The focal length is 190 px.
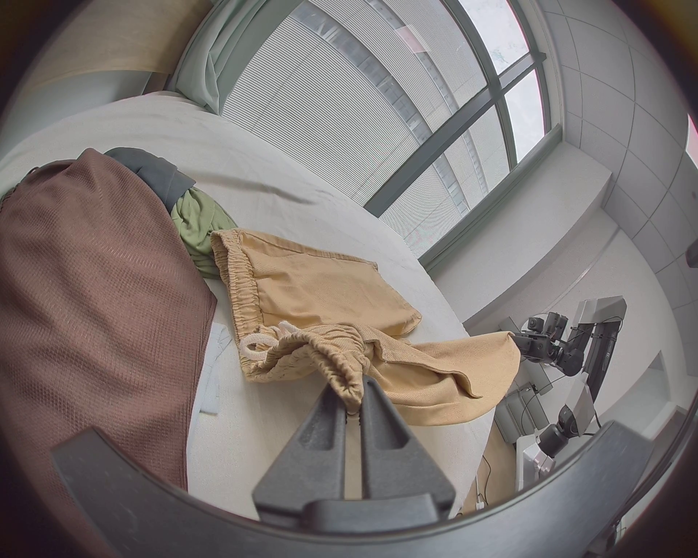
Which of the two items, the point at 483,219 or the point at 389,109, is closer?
the point at 389,109

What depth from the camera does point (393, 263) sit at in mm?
807

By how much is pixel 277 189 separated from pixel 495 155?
211.4 centimetres

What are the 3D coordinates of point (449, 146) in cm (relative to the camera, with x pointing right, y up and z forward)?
(79.9, 105.5, 118.1)

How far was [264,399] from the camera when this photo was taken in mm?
153

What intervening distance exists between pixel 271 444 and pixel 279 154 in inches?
39.38

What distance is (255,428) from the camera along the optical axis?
128mm

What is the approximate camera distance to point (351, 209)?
3.183ft

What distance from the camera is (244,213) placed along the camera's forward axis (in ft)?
1.002

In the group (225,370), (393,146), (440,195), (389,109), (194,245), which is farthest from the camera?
(440,195)

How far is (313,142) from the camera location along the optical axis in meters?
0.974

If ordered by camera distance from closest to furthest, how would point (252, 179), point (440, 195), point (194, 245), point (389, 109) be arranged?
point (194, 245)
point (252, 179)
point (389, 109)
point (440, 195)

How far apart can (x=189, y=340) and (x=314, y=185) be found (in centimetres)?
81.4

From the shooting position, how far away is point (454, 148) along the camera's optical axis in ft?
3.952

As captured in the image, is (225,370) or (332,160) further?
(332,160)

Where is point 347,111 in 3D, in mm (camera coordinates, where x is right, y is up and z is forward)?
(-9, 1002, 886)

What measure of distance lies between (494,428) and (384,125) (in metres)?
3.163

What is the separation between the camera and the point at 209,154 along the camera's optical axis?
1.093ft

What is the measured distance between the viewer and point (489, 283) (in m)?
1.680

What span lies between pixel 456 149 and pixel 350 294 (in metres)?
1.657

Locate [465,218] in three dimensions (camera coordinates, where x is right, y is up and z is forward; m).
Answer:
(1.272, 0.668, 1.788)

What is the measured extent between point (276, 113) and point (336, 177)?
0.564 m

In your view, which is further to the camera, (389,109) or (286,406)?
(389,109)
